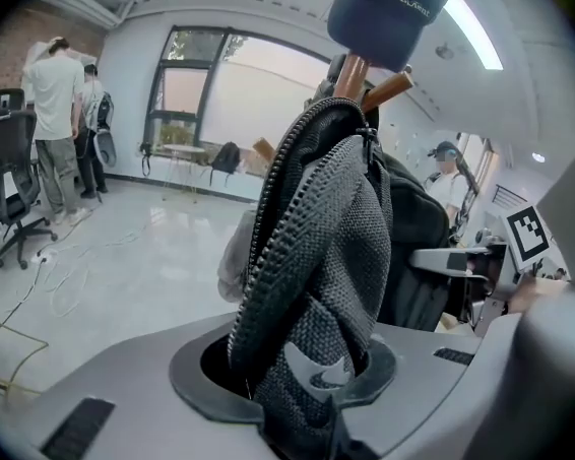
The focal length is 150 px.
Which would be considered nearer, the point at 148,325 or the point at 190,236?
the point at 148,325

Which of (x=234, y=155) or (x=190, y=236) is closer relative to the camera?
(x=190, y=236)

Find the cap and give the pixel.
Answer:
(386, 11)

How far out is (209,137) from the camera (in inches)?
74.92

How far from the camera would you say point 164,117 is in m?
1.583

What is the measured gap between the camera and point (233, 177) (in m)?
2.041

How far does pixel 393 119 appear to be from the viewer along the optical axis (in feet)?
6.594

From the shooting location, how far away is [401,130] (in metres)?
1.725

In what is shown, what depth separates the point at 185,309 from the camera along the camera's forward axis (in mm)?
680

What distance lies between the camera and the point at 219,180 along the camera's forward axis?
6.598 feet

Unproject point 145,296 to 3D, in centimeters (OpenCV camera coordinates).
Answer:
(-81.5, 38.0, 64.1)

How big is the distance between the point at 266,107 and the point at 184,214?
6.123 feet

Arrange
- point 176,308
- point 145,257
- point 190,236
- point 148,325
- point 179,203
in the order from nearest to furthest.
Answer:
point 148,325, point 176,308, point 145,257, point 190,236, point 179,203

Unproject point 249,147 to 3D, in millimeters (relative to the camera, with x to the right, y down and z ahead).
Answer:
(-559, -1239, 2107)

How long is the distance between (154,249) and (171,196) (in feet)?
3.625

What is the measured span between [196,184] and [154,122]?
4.109 ft

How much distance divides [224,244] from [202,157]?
5.210 feet

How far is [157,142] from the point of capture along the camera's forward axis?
5.650 feet
